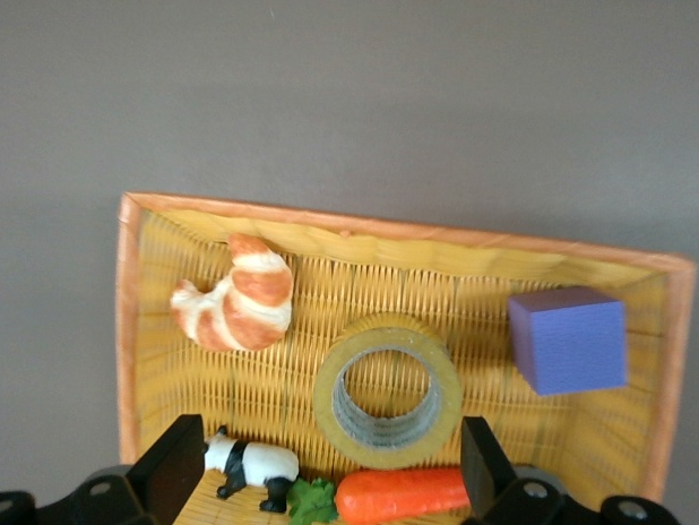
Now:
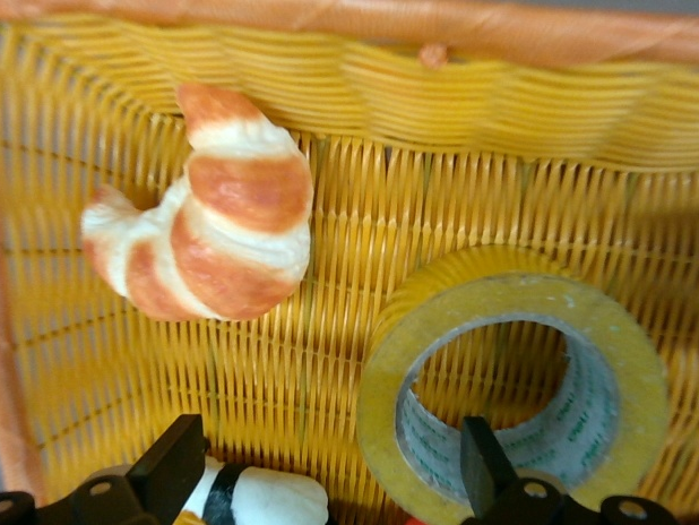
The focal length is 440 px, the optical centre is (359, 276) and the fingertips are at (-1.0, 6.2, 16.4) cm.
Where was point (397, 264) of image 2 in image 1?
[338, 321]
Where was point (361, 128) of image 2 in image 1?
[318, 252]
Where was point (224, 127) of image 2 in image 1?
[251, 257]
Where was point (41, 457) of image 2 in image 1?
[140, 427]
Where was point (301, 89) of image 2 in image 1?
[288, 238]
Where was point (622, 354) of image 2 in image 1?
[437, 365]
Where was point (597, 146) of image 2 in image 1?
[432, 265]
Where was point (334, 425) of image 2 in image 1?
[303, 416]
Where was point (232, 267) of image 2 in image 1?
[253, 323]
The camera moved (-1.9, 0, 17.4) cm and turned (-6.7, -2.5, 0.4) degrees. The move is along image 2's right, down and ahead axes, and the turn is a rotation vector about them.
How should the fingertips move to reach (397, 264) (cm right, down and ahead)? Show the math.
In image 1: (338, 321)
Lens distortion: small
With the camera's turn undone = (338, 321) rotated by (6.7, 2.5, -0.4) degrees = (357, 269)
Parallax in x = 357 - 397 = -40 px
Pixels from centre = 357 - 359 = -2 px
Depth = (focal length × move right - pixels from centre × move ahead) / parallax = (440 × (-1.9) - (-2) × 17.4) / (-40) = (-836 - (-34.8)) / (-40) = -801.2 / (-40) = 20.0 cm
Right of the camera = (x - centre x) × depth / focal length = (397 - 359) × 20.0 / 440 = 1.7 cm
Down from the camera = (y - centre y) × depth / focal length = (264 - 276) × 20.0 / 440 = -0.5 cm
From the fingertips = (right, down, depth) - fingertips = (1.7, -0.5, 20.0) - (-1.0, 6.2, 16.4) = (2.7, -6.7, 3.6) cm
Is that point where the fingertips would close? no
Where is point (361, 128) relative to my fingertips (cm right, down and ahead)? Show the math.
In image 1: (318, 252)
Lens distortion: small
With the camera's turn undone = (318, 252) rotated by (6.7, 2.5, -0.4) degrees = (337, 200)
Parallax in y = 200 - 128 = 72 px
Pixels from centre = 200 - 276 = -76 px
Depth = (focal length × move down - pixels from centre × move ahead) / parallax = (440 × 0 - (-76) × 17.4) / 72 = (0 - (-1322.4)) / 72 = 1322.4 / 72 = 18.4 cm
Right of the camera = (x - centre x) × depth / focal length = (361 - 359) × 18.4 / 440 = 0.1 cm
Down from the camera = (y - centre y) × depth / focal length = (128 - 276) × 18.4 / 440 = -6.2 cm
From the fingertips = (right, down, depth) - fingertips = (0.1, -6.2, 18.4) - (-1.0, 6.2, 16.4) = (1.1, -12.4, 2.0) cm
Is that point where the fingertips would close? no
